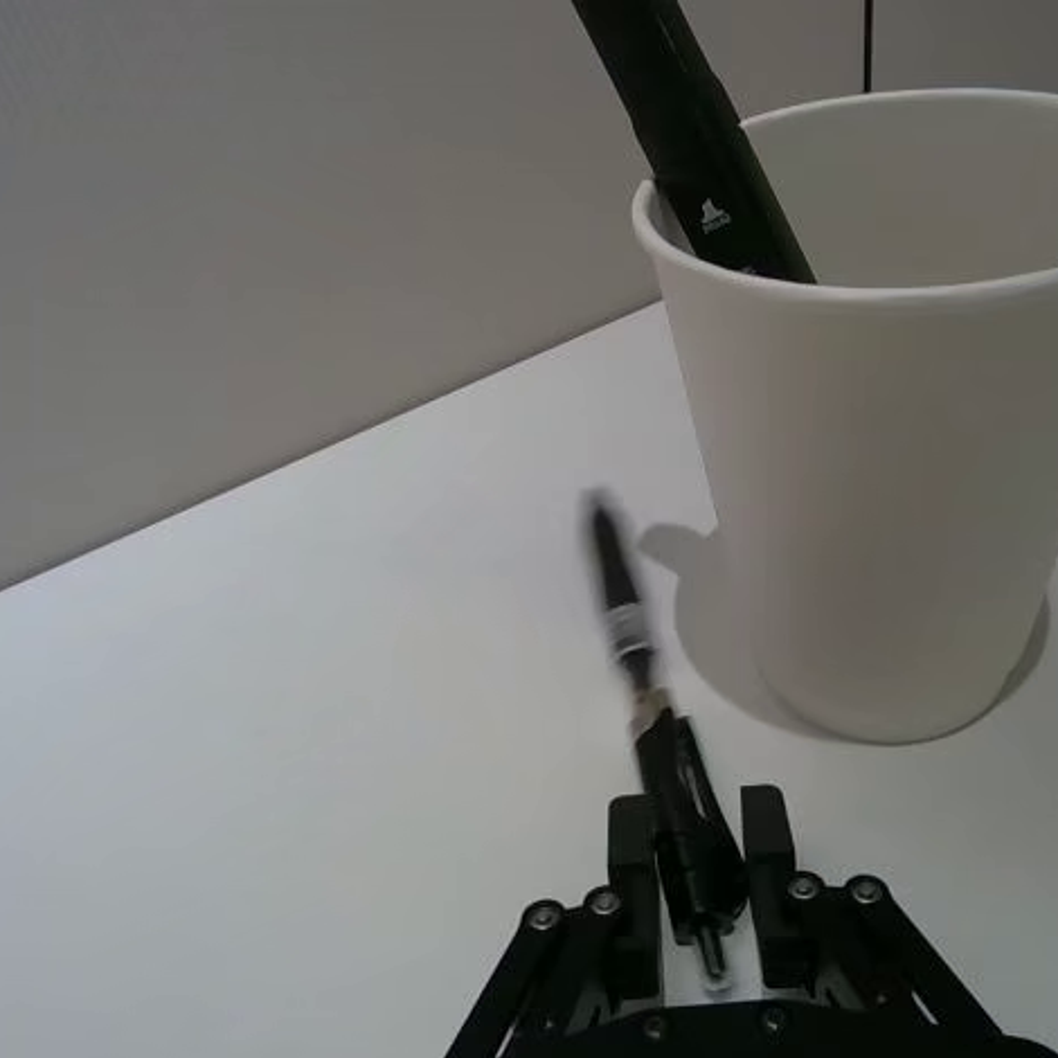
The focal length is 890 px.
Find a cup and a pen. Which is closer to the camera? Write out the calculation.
Cup: pixel (933, 451), depth ≈ 13.0 cm
Pen: pixel (626, 642), depth ≈ 22.8 cm
Comparison: 13.0 < 22.8
Answer: cup
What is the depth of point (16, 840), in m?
0.203
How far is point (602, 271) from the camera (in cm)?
35.1
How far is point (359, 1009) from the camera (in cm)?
16.6
